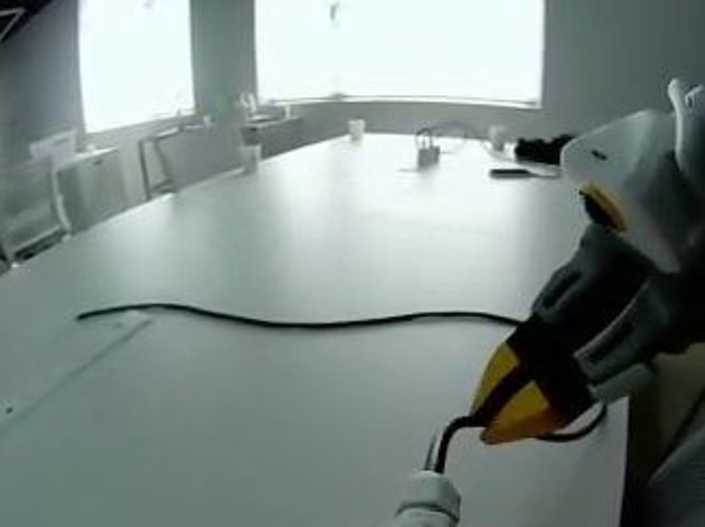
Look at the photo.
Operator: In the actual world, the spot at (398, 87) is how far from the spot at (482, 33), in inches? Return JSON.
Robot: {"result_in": 24.5}
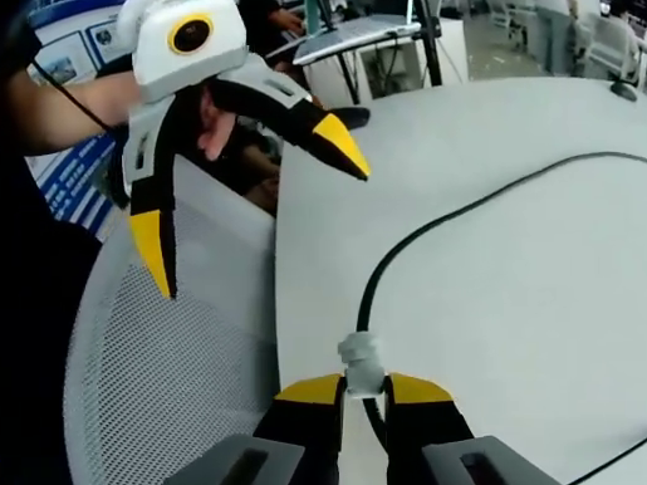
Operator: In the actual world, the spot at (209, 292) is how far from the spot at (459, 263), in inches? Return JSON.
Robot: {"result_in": 9.8}
